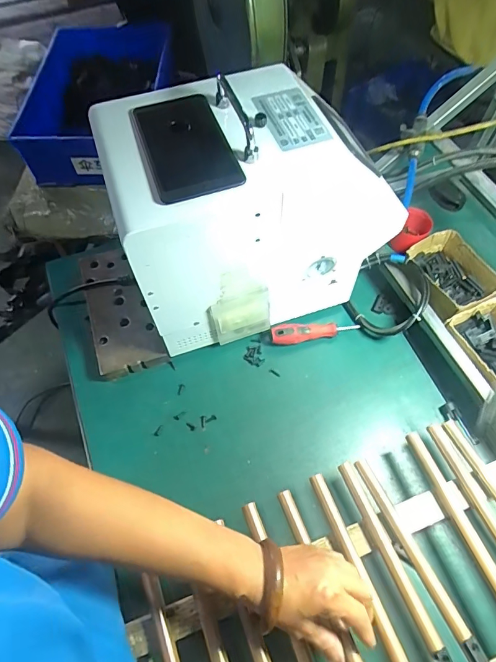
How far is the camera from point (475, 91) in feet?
2.093

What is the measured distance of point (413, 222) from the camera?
732 mm

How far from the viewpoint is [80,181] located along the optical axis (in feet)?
4.009

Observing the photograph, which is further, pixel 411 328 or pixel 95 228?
pixel 95 228

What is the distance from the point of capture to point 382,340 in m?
0.647

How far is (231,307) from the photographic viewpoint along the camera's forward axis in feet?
1.851

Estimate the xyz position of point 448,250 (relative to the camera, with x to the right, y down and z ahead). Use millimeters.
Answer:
(344, -138, 712)

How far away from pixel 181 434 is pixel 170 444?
20 millimetres

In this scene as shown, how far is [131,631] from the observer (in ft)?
1.428

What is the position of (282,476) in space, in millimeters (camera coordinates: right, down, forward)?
(46, 194, 557)

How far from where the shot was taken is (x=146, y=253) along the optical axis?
43.0cm

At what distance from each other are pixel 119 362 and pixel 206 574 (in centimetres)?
34.1

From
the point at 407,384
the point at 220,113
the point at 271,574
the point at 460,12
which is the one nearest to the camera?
the point at 271,574

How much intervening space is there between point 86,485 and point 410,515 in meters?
0.366

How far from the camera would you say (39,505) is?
1.074 feet

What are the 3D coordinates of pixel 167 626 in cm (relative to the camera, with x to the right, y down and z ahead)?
(-8.4, 30.7, 43.2)

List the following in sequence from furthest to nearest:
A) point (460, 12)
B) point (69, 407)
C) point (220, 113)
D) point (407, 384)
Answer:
point (69, 407)
point (460, 12)
point (407, 384)
point (220, 113)

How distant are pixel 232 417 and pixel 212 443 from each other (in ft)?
0.151

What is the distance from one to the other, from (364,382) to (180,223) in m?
0.373

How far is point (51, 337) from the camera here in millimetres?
1624

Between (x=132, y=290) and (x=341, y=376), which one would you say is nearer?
(x=341, y=376)

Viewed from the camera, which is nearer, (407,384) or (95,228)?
(407,384)

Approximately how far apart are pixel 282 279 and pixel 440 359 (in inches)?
10.54
